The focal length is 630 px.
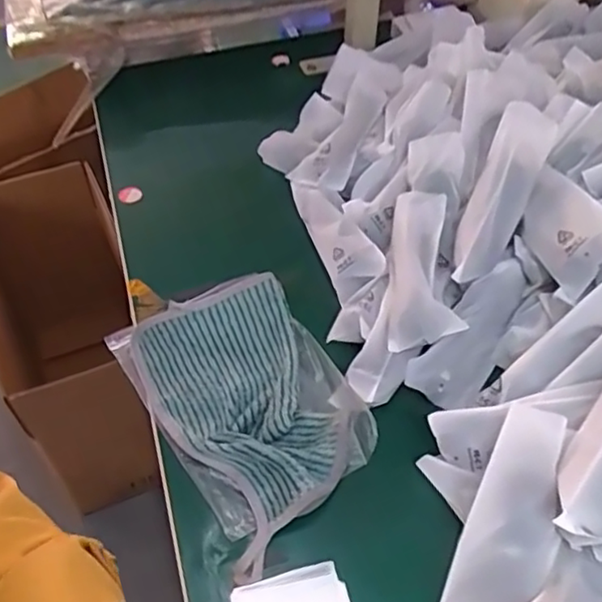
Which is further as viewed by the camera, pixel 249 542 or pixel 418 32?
pixel 418 32

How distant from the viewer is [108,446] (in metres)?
0.99

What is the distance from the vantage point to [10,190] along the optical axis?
1242 mm

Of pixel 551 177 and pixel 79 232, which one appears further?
pixel 79 232

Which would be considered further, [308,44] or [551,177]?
[308,44]

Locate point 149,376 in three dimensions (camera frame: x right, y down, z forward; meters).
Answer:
(-0.122, 0.061, 0.492)

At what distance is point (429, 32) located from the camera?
750mm

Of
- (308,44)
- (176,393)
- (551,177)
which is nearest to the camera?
(176,393)

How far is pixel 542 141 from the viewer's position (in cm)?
55.4

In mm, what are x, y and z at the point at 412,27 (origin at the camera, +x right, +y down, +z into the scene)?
(128, -317, 788)

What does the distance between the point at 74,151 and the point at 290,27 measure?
0.59 meters

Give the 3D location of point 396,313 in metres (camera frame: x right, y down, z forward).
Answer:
(0.074, 0.012, 0.508)

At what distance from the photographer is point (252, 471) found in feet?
1.41

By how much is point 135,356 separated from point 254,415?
114 mm

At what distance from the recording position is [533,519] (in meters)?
0.39

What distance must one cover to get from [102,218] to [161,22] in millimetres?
662

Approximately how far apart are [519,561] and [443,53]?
480 millimetres

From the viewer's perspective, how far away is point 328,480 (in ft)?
1.42

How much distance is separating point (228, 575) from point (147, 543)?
3.045ft

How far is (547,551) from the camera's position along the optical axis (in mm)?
379

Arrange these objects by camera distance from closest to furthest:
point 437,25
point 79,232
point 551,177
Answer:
point 551,177, point 437,25, point 79,232

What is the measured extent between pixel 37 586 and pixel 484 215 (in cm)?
42.1

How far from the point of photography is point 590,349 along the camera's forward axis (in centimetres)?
44.8
